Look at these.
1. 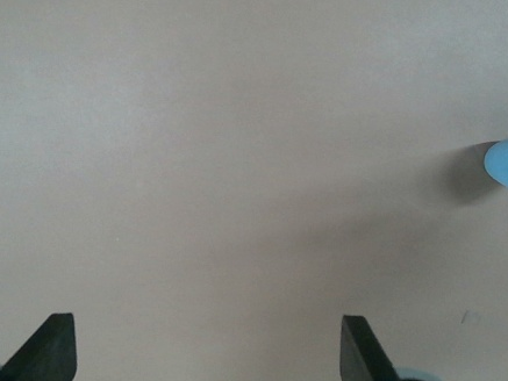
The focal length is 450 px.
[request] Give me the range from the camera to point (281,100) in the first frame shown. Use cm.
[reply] about 59.5 centimetres
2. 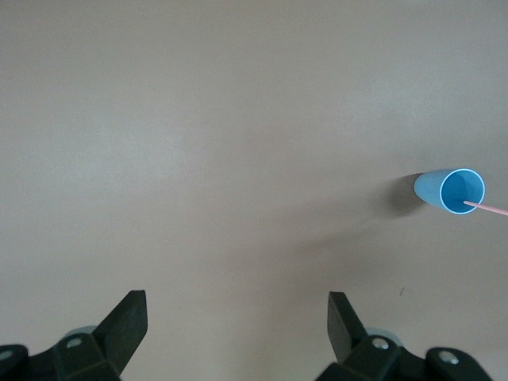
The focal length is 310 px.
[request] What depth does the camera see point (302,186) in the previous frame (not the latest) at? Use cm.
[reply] about 61.4 centimetres
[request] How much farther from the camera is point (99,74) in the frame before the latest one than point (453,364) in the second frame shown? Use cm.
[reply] 48.3 centimetres
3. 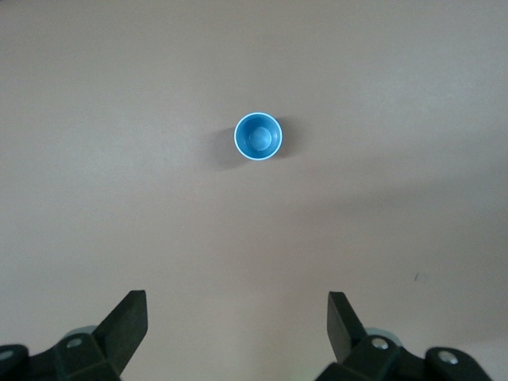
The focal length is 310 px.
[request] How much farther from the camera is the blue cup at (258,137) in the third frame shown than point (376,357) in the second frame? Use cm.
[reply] 50.7 centimetres
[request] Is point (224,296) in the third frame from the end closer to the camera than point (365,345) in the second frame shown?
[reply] no
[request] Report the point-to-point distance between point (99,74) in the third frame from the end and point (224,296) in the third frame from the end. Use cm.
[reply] about 34.4 centimetres
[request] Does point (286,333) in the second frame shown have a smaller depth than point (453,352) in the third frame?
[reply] no
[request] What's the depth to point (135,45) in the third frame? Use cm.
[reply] about 58.8 centimetres
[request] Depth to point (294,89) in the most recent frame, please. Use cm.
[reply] about 59.9 centimetres
